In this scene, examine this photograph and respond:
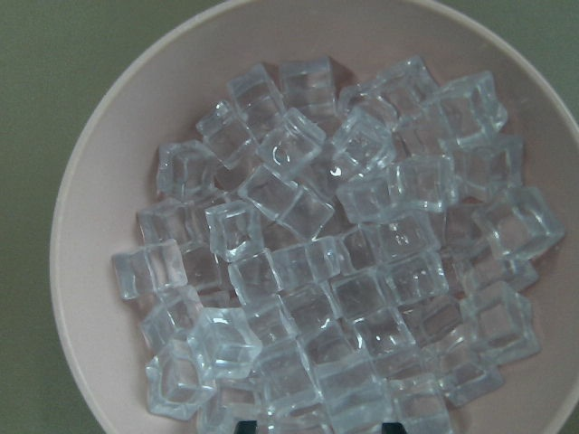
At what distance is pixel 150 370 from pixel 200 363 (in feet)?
0.080

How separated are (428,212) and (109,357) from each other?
15.0cm

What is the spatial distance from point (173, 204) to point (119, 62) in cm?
12.6

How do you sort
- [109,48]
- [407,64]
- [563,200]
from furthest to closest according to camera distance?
[109,48]
[407,64]
[563,200]

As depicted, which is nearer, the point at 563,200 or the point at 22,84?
the point at 563,200

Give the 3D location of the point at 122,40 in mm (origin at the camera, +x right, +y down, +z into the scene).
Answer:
(-107, -115, 269)

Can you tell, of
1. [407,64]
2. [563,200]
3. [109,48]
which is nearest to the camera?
[563,200]

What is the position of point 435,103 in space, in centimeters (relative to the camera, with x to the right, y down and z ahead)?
(6.1, -4.8, 17.6)

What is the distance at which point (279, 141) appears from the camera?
200mm

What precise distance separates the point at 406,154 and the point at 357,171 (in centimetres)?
2.3

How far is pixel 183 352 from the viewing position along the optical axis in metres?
0.184

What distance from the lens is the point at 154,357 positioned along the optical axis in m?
0.189

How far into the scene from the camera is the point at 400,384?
19.1cm

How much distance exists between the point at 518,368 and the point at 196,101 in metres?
0.184

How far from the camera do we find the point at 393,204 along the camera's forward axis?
192mm

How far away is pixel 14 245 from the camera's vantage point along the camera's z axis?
263 millimetres

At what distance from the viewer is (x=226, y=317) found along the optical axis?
0.188 metres

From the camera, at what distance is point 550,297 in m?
0.171

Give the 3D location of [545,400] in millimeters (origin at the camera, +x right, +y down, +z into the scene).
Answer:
(100, 71, 165)

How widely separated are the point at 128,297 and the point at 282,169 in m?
0.091

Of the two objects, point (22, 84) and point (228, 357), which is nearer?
point (228, 357)

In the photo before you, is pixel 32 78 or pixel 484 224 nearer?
pixel 484 224

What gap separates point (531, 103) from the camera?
0.157 metres
